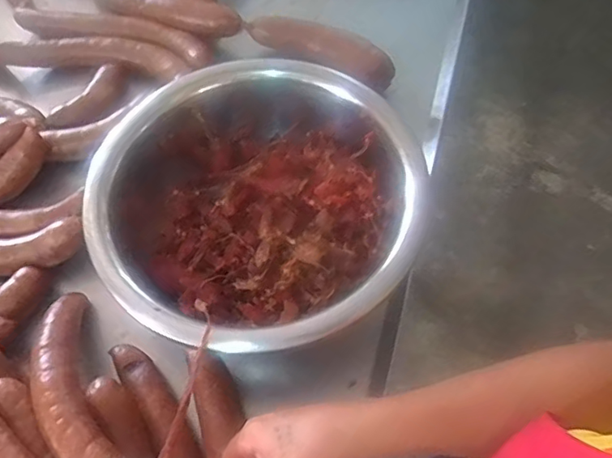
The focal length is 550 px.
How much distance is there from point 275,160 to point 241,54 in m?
0.217

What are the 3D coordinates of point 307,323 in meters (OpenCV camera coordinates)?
(0.001, 0.071, 0.418)

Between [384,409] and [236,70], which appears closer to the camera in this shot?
[384,409]

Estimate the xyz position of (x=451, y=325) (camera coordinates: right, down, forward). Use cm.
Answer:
(35.7, 23.9, 137.5)

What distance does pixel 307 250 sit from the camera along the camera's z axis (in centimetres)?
50.4

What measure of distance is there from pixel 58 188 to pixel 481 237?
1300mm

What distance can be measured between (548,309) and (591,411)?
1.151m

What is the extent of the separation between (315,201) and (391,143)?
87 millimetres

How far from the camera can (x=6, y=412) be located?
42.0cm

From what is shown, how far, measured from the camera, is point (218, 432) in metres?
0.449

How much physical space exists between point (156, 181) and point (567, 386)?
16.36 inches

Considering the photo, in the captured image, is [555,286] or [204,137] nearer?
[204,137]

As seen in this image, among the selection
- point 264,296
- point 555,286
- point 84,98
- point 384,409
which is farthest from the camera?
point 555,286

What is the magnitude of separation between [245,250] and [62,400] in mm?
197

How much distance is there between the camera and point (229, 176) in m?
0.552

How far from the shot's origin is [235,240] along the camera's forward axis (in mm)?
518

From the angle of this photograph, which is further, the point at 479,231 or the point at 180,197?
the point at 479,231

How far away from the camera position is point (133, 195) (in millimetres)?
566

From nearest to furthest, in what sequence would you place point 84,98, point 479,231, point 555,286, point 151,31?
point 84,98 → point 151,31 → point 555,286 → point 479,231

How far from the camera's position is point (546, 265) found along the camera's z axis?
5.494ft

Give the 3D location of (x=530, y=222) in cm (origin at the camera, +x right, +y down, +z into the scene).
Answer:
(67.2, -2.1, 167.8)

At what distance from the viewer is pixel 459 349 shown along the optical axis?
137.3cm

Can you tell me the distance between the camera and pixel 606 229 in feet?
5.573
